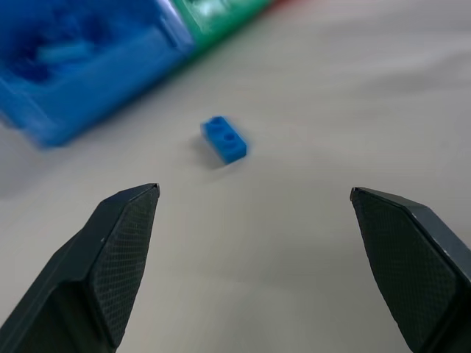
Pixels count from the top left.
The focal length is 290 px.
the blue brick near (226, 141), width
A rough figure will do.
The physical width of the blue brick near (226, 141) comes out to 2 cm.
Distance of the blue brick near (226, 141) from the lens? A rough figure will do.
From the lens, the blue brick near (226, 141) is about 18 cm away.
